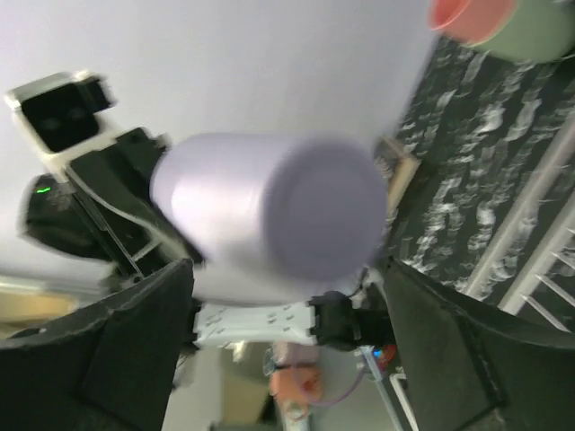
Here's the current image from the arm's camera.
| end effector lateral offset to the orange cup located at [468, 21] | 8 in to the right |
| forward gap from the gripper tips along the approach axis to the orange cup located at [468, 21] | 12 in |
